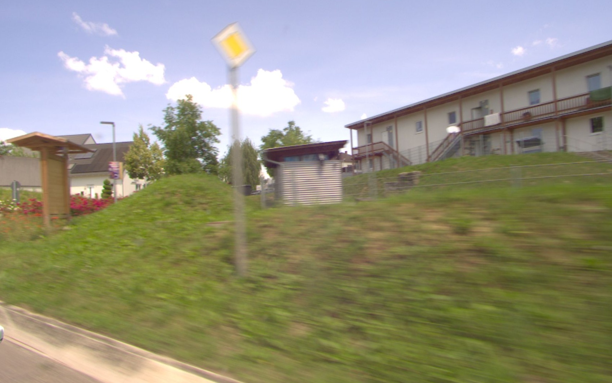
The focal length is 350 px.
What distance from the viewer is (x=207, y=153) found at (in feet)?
91.9

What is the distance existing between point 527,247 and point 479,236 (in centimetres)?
41

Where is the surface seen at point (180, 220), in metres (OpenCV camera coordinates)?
(-2.49, 0.55, 7.14)

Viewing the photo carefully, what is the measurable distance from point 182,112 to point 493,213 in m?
24.9

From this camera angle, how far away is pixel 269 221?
18.4ft

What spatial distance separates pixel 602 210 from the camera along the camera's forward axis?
133 inches

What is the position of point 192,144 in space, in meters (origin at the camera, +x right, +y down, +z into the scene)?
(-8.02, -3.20, 25.39)

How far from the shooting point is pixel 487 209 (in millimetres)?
3776

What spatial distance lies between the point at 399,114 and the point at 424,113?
324 cm

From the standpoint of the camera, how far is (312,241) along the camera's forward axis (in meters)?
4.61

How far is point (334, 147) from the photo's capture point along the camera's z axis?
43.5 ft

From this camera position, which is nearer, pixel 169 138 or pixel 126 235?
pixel 126 235

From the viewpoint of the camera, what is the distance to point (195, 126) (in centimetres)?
2488

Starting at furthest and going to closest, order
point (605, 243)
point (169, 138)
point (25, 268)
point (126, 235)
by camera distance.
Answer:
point (169, 138), point (126, 235), point (25, 268), point (605, 243)

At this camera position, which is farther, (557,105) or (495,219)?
(557,105)

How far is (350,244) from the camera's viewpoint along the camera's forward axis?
412 centimetres

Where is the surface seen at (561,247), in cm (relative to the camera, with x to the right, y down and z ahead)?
(229, 48, 311)

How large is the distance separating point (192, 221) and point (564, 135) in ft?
91.7

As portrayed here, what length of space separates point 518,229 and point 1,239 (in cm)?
1038

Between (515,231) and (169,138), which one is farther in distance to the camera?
(169,138)

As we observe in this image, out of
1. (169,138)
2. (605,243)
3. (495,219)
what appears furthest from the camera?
(169,138)

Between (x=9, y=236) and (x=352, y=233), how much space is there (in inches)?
348

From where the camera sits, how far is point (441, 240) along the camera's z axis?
3.64 m
